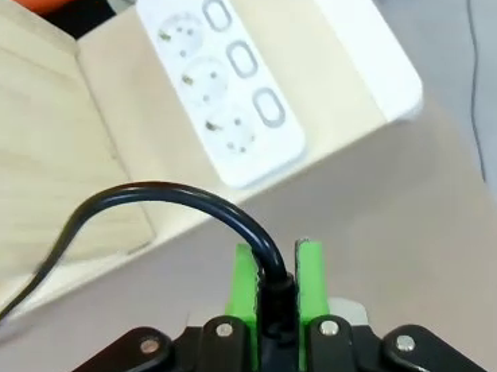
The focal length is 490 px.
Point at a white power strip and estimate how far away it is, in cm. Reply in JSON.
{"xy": [226, 84], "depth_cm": 35.7}
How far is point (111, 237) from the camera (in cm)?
31.2
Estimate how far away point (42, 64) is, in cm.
34.2
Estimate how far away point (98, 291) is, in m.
0.442
